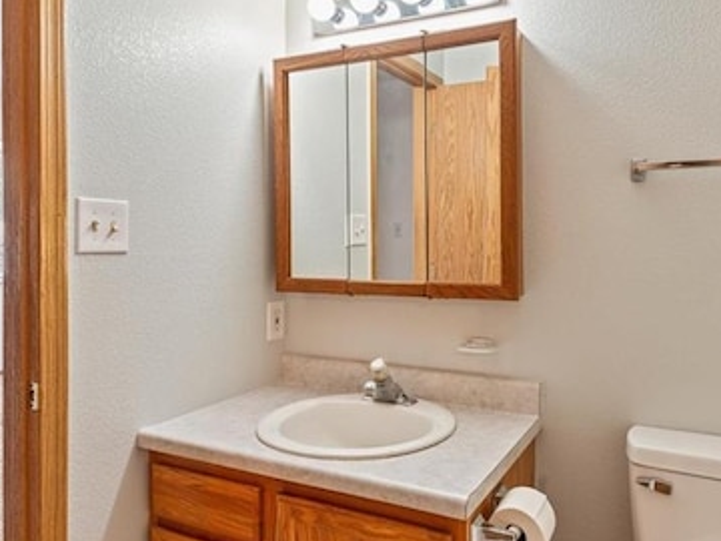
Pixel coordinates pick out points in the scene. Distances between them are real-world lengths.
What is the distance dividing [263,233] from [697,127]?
1.27 metres

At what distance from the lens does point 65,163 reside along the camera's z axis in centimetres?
134

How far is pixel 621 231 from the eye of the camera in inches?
56.5

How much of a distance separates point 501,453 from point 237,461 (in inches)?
23.2

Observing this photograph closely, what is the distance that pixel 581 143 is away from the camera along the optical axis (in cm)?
148

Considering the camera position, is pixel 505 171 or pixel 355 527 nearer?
pixel 355 527

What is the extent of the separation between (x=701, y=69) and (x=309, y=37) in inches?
46.3

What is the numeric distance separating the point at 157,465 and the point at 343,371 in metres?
0.59

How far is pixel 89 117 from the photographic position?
4.60 ft

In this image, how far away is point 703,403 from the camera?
52.8 inches

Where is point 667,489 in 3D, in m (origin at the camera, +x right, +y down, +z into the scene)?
(0.69, 0.49, 1.25)

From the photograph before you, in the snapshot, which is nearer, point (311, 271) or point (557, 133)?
point (557, 133)

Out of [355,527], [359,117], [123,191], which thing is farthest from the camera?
[359,117]

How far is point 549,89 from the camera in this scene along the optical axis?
60.1 inches

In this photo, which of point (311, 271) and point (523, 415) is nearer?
point (523, 415)

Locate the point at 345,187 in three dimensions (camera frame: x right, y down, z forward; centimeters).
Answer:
(-4, -25, 179)

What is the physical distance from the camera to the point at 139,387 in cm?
152

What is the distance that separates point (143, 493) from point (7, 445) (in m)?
0.34

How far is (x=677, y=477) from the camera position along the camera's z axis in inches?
49.0

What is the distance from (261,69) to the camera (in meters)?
1.88

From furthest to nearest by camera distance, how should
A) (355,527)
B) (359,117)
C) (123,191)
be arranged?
1. (359,117)
2. (123,191)
3. (355,527)

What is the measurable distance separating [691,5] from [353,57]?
0.90m

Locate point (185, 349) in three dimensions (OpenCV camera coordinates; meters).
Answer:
(-0.46, 0.21, 1.65)
